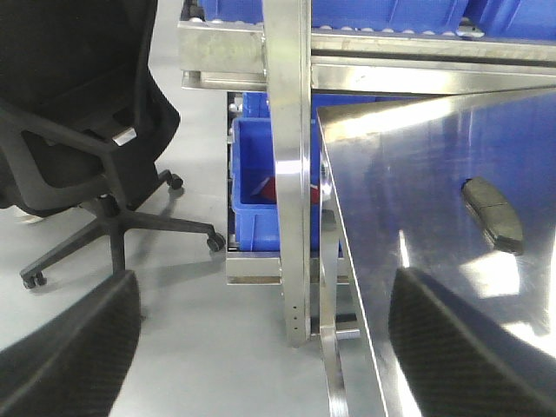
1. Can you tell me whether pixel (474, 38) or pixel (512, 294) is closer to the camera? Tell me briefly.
Looks like pixel (512, 294).
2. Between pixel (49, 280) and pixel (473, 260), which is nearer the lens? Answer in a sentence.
Pixel (473, 260) is nearer the lens.
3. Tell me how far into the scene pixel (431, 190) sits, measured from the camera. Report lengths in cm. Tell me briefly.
Somewhere near 51.6 centimetres.
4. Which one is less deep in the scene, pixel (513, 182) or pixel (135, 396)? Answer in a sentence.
Pixel (513, 182) sits closer.
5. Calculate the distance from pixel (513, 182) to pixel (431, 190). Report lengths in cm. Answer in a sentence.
My estimate is 10.0 centimetres.
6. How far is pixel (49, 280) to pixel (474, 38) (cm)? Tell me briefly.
roughly 140.4 centimetres
